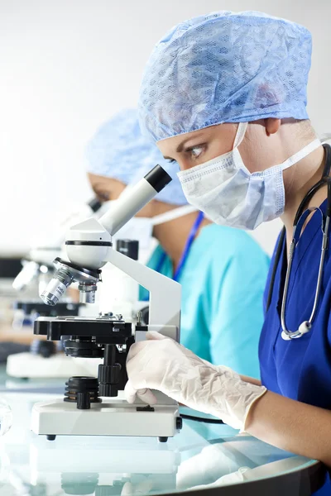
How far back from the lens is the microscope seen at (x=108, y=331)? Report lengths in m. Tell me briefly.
I'd estimate 1.24 m.
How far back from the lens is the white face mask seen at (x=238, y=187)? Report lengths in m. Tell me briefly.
I'd estimate 1.41 m.
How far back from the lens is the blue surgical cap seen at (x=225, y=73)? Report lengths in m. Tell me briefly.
I'd estimate 1.38 m.
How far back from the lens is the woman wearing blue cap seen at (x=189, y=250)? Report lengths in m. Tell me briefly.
I'd estimate 2.14 m.
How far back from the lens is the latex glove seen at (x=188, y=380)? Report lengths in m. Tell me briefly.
I'd estimate 1.24 m.
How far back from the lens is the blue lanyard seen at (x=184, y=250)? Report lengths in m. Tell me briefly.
I'd estimate 2.15 m.
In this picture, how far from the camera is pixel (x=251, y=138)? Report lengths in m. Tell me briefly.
1.39 m or so.
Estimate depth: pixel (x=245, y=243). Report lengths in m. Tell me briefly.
2.01 m from the camera.
